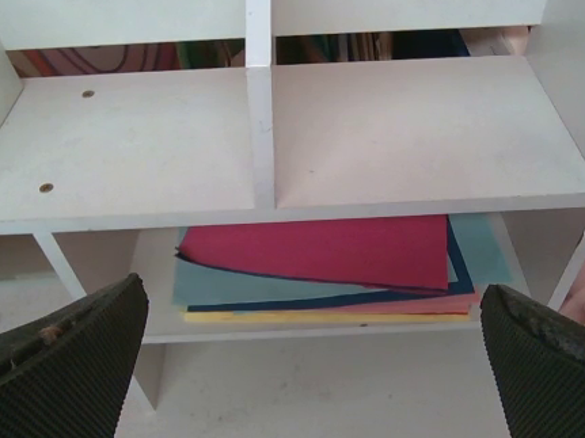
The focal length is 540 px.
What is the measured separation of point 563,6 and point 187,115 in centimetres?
24.6

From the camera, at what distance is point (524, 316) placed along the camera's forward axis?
11.8 centimetres

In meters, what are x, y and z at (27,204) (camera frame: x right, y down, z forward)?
(-0.149, -0.008, 0.310)

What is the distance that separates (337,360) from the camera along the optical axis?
50.2 cm

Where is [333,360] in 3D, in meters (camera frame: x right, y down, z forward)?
(0.039, 0.133, 0.502)

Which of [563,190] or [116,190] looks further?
[116,190]

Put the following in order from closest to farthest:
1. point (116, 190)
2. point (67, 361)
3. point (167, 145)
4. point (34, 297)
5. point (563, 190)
point (67, 361) → point (563, 190) → point (116, 190) → point (167, 145) → point (34, 297)

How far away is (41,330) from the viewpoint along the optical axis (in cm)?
10.4

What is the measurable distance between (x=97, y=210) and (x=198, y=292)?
0.389 ft

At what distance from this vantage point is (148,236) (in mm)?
457

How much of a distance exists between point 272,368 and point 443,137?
11.05 inches

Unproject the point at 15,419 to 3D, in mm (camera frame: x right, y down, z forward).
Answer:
(-45, 33, 88)

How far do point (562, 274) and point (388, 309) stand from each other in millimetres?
119

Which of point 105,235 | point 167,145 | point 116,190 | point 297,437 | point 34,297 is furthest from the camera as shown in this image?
point 34,297

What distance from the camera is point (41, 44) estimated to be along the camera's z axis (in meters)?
0.372

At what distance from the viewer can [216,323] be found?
1.289 feet

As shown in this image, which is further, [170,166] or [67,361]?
[170,166]

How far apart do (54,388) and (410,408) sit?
1.366 ft

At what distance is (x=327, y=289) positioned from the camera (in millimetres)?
398

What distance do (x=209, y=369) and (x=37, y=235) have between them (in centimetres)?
24.5

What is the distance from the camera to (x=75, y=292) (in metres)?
0.350

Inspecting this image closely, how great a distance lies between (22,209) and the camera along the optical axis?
30.8cm
